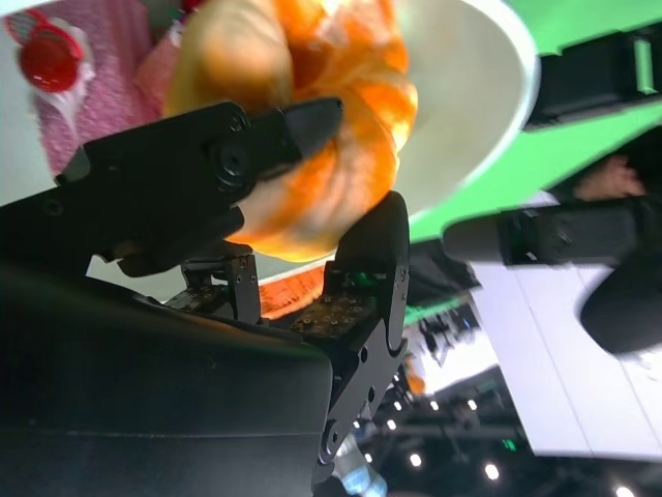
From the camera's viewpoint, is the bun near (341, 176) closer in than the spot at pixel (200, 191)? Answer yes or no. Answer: no
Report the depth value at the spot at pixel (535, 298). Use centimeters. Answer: around 232.4 cm
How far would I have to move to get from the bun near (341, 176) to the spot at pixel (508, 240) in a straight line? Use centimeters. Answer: around 11.2 cm
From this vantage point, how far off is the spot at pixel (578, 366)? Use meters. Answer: around 2.162 m
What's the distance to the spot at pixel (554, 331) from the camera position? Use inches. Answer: around 88.5 in
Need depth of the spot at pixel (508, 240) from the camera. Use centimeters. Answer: around 18.8 cm
